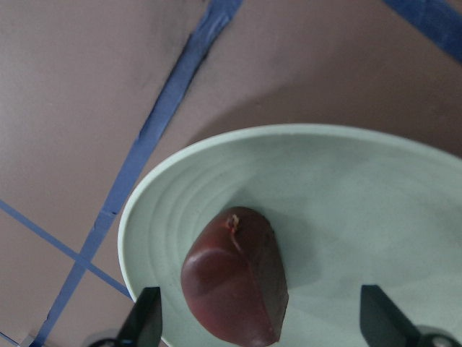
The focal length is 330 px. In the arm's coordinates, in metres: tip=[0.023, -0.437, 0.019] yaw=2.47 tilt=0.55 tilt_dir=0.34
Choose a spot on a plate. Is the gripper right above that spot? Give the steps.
Plate: pixel (362, 205)
Spot straight below the gripper: (258, 294)
Gap right in the image ~ 0.038 m
Gap up in the image ~ 0.048 m
Image right, in the arm's axes = (cos(yaw), sin(yaw)) = (cos(2.47), sin(2.47)) = (-0.783, 0.622)
Image up, in the arm's axes = (-sin(yaw), cos(yaw)) = (-0.622, -0.783)
Move = gap right * image right + gap up * image up = 0.038 * (-0.783, 0.622) + 0.048 * (-0.622, -0.783) = (-0.060, -0.014) m
Goal = tip + move = (0.023, -0.437) + (-0.060, -0.014) = (-0.037, -0.451) m
Length of the move = sqrt((-0.060)**2 + (-0.014)**2) = 0.062 m
Lined up (within 0.02 m)? 0.062 >= 0.02, so no
